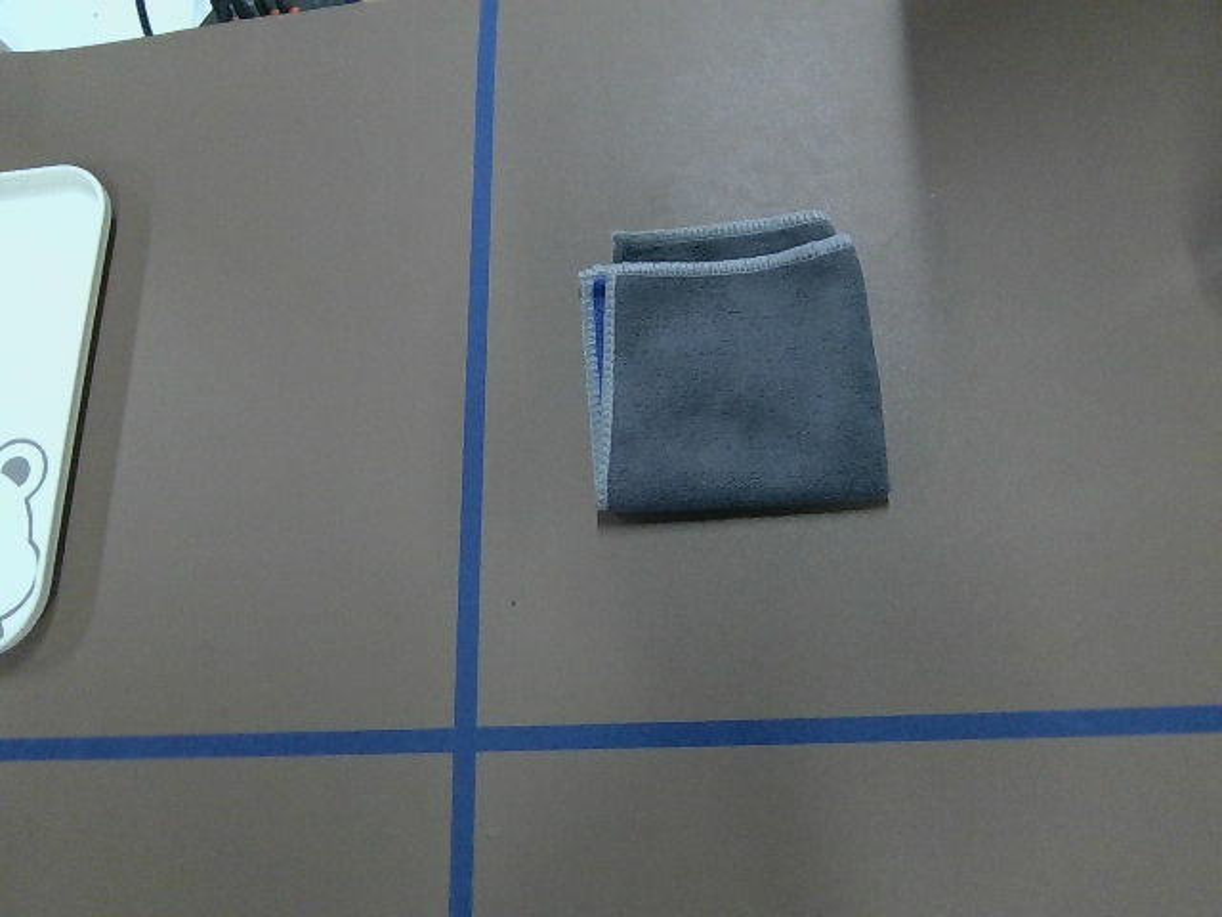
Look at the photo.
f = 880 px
Q: I need the width of the grey cloth seen at (732,373). (in metres)
A: 0.126 m
